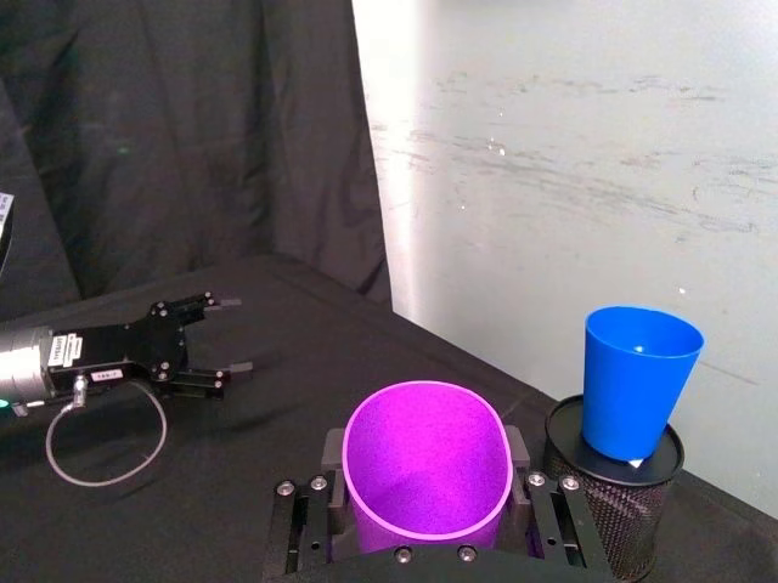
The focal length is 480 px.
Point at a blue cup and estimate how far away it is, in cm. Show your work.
Pixel: (644, 340)
Edge pixels: (592, 446), (655, 309)
Apparent size = sqrt((655 - 592)^2 + (446 - 309)^2) = 151 px
True size ≈ 9.6 cm
Depth = focal length * true size / apparent size = 480 * 9.6 / 151 = 30.5 cm
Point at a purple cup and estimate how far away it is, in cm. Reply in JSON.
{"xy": [428, 473], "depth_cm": 17.8}
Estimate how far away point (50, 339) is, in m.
0.376
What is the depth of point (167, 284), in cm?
79.4
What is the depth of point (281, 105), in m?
0.854
